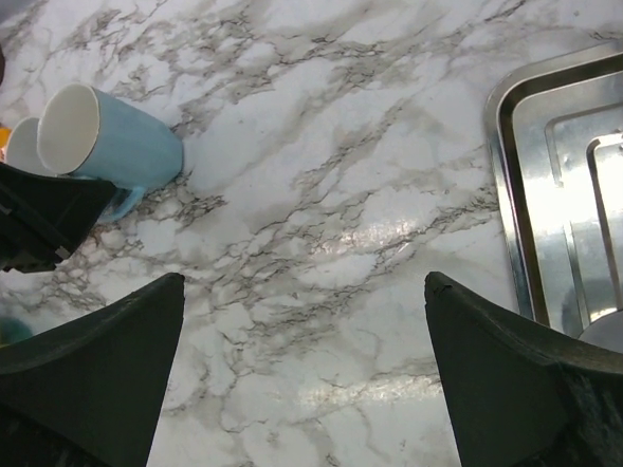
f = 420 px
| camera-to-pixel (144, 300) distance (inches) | 5 |
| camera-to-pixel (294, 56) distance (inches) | 15 |
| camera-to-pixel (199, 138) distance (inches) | 17 |
